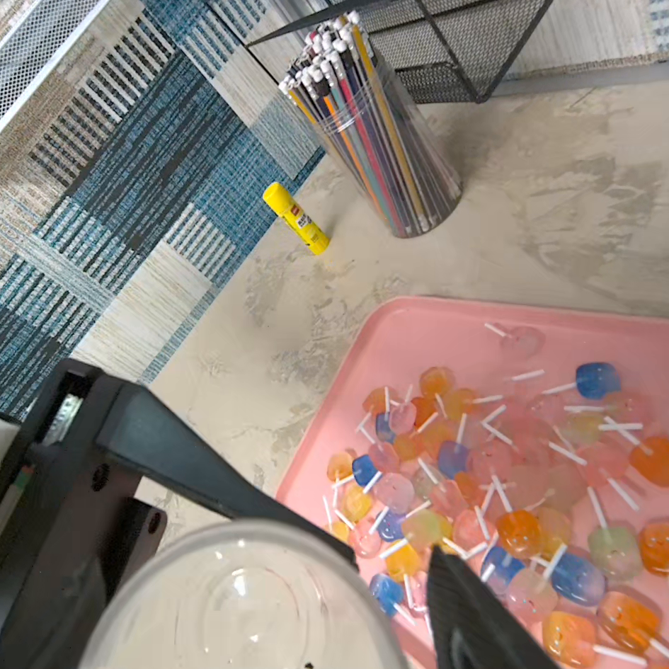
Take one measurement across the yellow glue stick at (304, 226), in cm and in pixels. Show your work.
Physical size ≈ 10.1 cm
Edge pixels: (267, 187), (325, 249)
Size in pixels = √((325 - 267)² + (249 - 187)²) = 85 px
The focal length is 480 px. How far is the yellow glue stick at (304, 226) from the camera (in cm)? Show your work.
Distance = focal length × physical size / size in pixels = 480 × 10.1 / 85 = 57.0 cm
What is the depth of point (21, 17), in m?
0.59
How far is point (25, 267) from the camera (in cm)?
67.7
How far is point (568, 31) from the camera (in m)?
0.45
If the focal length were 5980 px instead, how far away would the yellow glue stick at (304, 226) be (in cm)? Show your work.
Distance = focal length × physical size / size in pixels = 5980 × 10.1 / 85 = 710.6 cm
